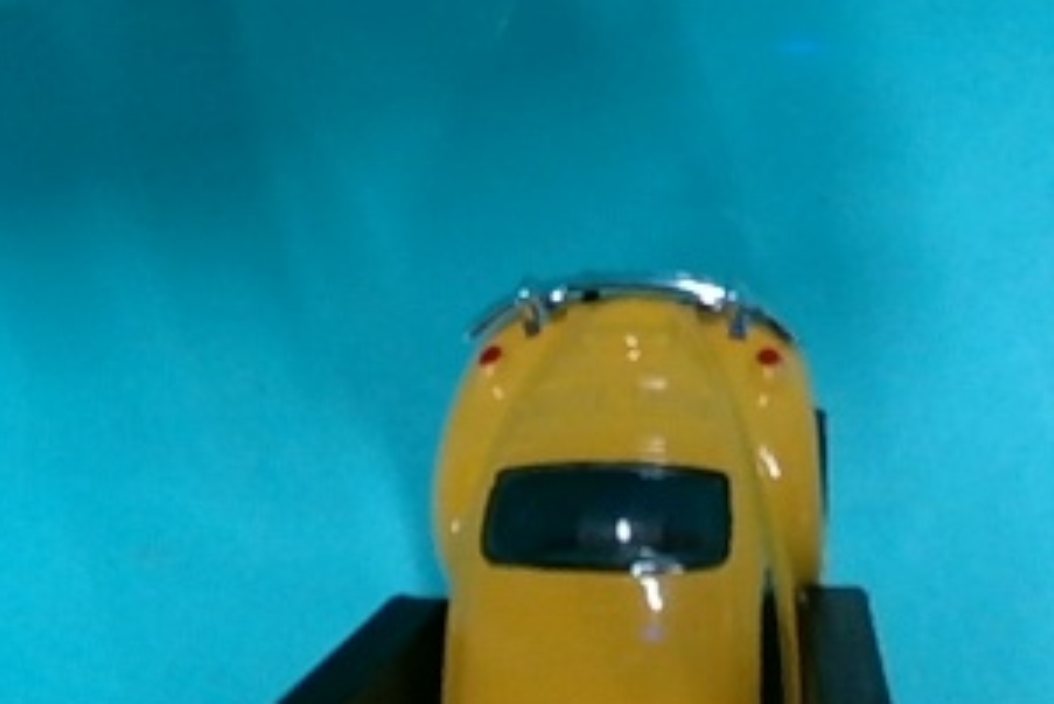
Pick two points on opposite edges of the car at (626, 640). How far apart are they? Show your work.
Actual size ≈ 3.8 cm
Opposite edges: (446, 640), (800, 640)
Size in pixels = 800 - 446 = 354 px
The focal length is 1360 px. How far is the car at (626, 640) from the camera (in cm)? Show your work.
Distance = focal length · actual size / size in pixels = 1360 · 3.8 / 354 = 14.6 cm
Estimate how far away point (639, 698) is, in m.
0.138
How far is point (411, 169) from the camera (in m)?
0.190
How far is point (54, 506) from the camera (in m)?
0.202
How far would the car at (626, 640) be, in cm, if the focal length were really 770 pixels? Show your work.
Distance = focal length · actual size / size in pixels = 770 · 3.8 / 354 = 8.3 cm
